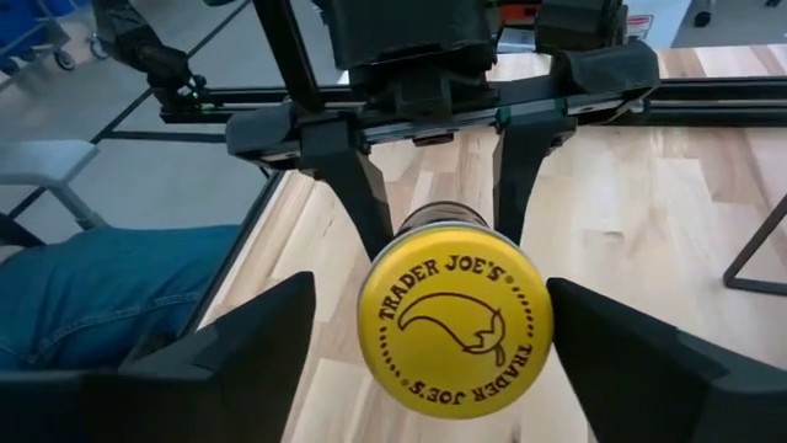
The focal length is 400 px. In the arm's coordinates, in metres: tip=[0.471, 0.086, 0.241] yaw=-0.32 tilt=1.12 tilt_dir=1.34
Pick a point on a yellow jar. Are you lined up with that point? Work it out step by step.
Yellow jar: pixel (454, 321)
Where the gripper would land if lowered vertically: (433, 293)
Offset right in the picture ≈ 0.005 m
Offset up in the picture ≈ -0.013 m
Picture right, in the arm's axes = (cos(yaw), sin(yaw)) = (cos(-0.32), sin(-0.32)) = (0.949, -0.315)
Picture up, in the arm's axes = (-sin(yaw), cos(yaw)) = (0.315, 0.949)
Move = offset right · picture right + offset up · picture up = 0.005 · (0.949, -0.315) + (-0.013) · (0.315, 0.949) = (0.001, -0.014) m
Goal = tip + move = (0.471, 0.086) + (0.001, -0.014) = (0.472, 0.072) m
Length of the move = √(0.001² + (-0.014)²) = 0.014 m
Lined up (within 0.02 m)? 0.014 < 0.02, so yes
